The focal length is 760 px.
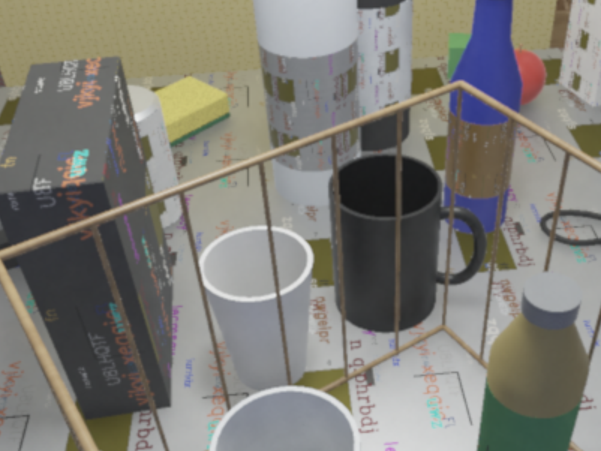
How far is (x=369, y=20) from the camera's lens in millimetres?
724

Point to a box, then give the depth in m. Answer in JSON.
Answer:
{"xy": [66, 183], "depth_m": 0.438}

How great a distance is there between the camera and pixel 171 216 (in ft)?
2.388

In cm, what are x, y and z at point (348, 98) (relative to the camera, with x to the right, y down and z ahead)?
(4.4, -11.4, 68.8)

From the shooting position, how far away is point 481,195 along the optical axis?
0.666 m

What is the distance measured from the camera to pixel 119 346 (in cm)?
51.8

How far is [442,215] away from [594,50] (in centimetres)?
38.9

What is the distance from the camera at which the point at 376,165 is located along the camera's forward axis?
0.603 m

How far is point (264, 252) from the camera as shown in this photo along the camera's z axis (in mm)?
561

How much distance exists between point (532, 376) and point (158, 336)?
10.76 inches

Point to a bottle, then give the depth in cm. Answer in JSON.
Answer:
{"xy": [478, 120], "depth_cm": 62.2}

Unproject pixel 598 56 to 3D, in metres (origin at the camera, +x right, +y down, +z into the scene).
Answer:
(0.328, -0.186, 0.823)

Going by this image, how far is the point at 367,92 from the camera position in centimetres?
77.0

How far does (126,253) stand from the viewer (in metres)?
0.475
